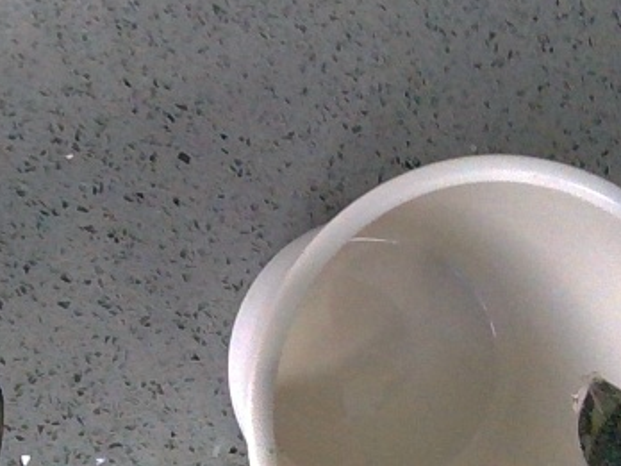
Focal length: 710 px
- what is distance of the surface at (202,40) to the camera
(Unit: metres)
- About 0.213 metres
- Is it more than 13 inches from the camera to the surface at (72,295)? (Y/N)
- N
